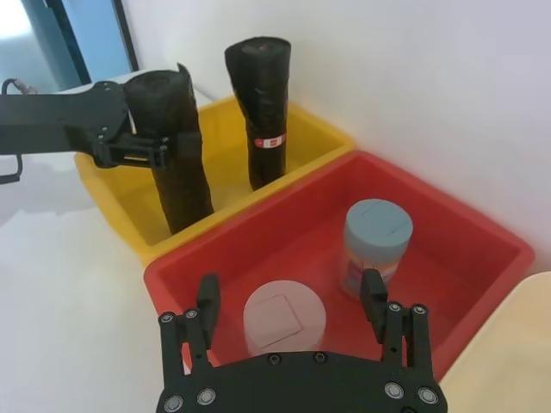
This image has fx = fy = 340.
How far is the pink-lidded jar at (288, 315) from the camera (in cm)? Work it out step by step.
True span ≈ 4.8 cm
Edges: (243, 320), (325, 312)
Apparent span = √((325 − 243)² + (320 − 312)²) = 82 px
Distance from the camera = focal length × true span / apparent span = 340 × 4.8 / 82 = 19.9 cm
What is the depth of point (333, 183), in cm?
33.6
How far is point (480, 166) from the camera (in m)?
0.271
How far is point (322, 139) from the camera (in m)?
0.385
